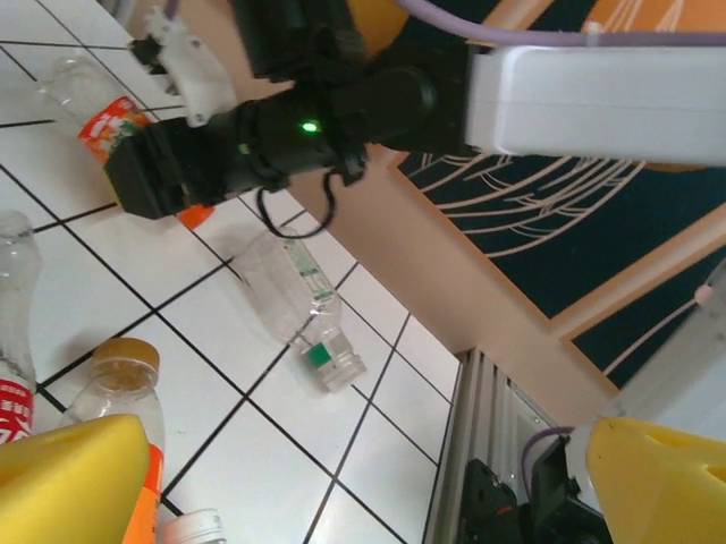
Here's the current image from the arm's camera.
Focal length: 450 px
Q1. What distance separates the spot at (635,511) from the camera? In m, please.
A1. 0.079m.

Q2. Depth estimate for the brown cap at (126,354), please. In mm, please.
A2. 272mm.

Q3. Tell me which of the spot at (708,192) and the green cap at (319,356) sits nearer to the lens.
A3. The green cap at (319,356).

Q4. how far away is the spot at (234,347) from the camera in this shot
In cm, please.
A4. 38.5cm.

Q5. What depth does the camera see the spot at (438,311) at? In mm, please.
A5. 683mm.

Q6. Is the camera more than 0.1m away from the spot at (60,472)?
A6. No.

